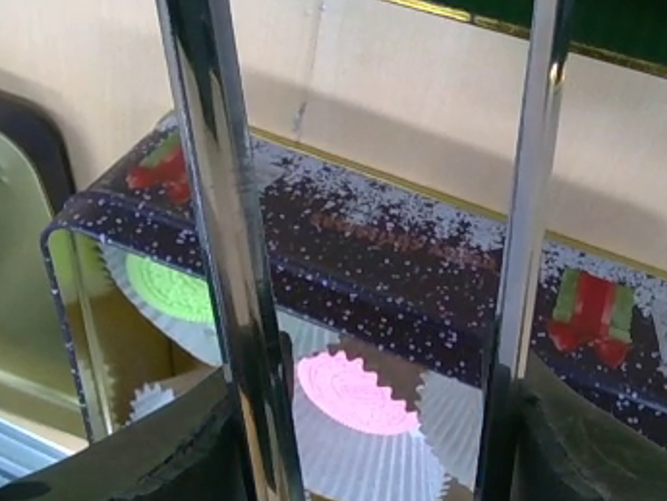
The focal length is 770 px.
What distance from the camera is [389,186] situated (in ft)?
0.662

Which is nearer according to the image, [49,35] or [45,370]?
[49,35]

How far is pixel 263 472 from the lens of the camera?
107 millimetres

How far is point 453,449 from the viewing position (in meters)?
0.212

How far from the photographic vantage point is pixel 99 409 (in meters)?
0.258

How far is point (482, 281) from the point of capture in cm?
18.0

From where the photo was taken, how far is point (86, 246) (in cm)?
21.1

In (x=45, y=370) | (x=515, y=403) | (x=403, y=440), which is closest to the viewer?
(x=515, y=403)

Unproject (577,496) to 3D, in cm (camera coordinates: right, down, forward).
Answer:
(2.2, 2.3, 6.8)

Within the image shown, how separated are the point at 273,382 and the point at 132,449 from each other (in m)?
0.027

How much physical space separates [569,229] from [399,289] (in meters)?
0.051

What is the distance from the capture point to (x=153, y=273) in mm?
224

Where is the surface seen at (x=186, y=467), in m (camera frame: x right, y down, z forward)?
(-0.016, 0.023, 0.084)

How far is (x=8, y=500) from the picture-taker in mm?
73

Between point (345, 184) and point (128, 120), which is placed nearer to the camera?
point (345, 184)

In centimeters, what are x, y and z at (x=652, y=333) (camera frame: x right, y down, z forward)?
(7.5, 2.0, 17.3)

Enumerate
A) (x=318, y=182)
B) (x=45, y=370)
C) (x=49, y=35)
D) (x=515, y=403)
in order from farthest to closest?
1. (x=45, y=370)
2. (x=49, y=35)
3. (x=318, y=182)
4. (x=515, y=403)

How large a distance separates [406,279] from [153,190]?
65mm

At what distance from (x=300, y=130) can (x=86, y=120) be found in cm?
7.4

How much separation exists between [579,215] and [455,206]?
3.2 cm

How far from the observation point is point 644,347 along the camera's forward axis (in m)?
0.169

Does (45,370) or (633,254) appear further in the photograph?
(45,370)
